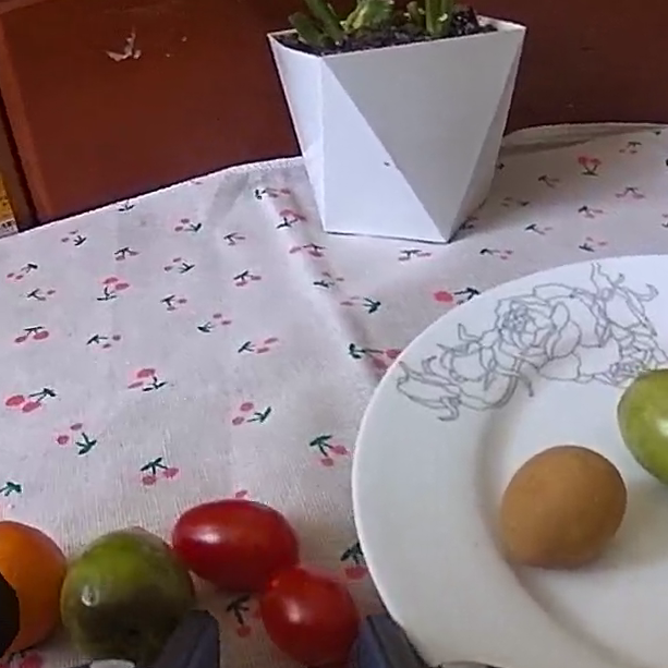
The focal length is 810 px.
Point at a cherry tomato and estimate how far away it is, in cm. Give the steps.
Pixel: (307, 615)
Edge pixels: (292, 660), (321, 573)
Span in the image = √((321 - 292)² + (660 - 573)²) = 92 px
Actual span ≈ 1.9 cm
Distance = focal length × actual span / span in the image = 810 × 1.9 / 92 = 16.7 cm
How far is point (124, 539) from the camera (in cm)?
17.2
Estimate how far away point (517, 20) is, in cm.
35.2
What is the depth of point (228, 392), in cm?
25.0
